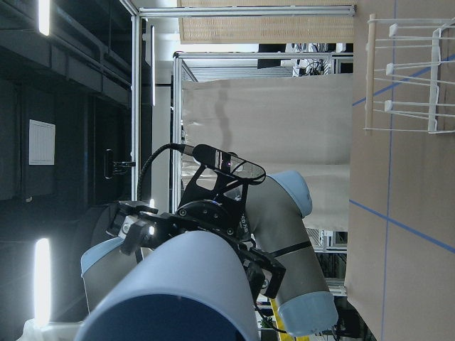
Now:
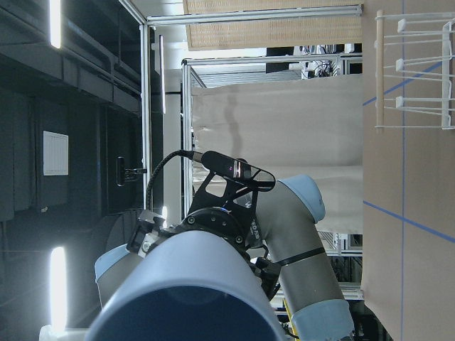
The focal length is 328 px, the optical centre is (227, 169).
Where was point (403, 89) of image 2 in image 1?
[392, 93]
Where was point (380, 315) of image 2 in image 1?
[362, 311]
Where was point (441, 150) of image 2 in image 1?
[427, 154]
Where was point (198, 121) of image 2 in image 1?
[188, 115]
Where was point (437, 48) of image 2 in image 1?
[426, 54]
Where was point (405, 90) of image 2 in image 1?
[394, 93]
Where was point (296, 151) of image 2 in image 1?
[286, 148]
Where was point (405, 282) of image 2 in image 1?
[387, 280]
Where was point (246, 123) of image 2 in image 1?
[236, 119]
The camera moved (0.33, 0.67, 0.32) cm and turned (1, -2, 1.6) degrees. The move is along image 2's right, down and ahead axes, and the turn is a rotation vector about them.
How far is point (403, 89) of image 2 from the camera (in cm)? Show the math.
Match in image 1: (392, 93)
Lens distortion: small
Corrected for the turn = (392, 93) rotated by (-1, 2, -1.6) degrees = (404, 93)
Disparity in y = 93 - 89 = 4 px, too small to triangulate
Depth: about 83.8 cm
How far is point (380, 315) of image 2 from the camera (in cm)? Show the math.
Match in image 1: (362, 311)
Lens distortion: small
Corrected for the turn = (362, 311) rotated by (-1, 2, -1.6) degrees = (381, 316)
Disparity in x = 381 - 380 = 1 px, too small to triangulate
Depth: about 102.2 cm
